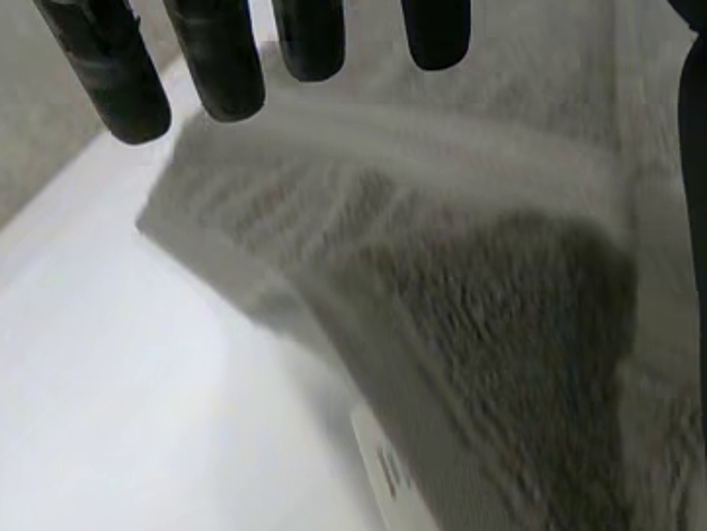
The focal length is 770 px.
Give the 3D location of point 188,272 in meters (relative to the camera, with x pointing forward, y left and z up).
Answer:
(0.375, 0.076, -0.004)

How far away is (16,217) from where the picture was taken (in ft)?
2.253

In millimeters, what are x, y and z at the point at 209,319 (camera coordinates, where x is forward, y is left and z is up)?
(339, 61, -24)

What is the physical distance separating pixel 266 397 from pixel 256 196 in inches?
4.12

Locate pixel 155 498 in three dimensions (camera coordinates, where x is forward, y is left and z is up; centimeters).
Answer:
(28.6, 7.2, -8.6)

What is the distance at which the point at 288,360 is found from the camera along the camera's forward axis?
28.1 cm

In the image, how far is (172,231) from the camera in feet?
1.307

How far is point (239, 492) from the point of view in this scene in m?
0.254

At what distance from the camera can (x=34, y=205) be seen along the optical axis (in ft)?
2.207

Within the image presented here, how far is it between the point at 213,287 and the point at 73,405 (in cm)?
9.7

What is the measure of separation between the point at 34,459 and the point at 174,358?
0.303 ft

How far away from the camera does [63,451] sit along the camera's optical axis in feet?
1.164

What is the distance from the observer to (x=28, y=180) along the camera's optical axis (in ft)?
2.255

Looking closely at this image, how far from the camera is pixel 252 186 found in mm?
357

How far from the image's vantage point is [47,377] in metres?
0.420
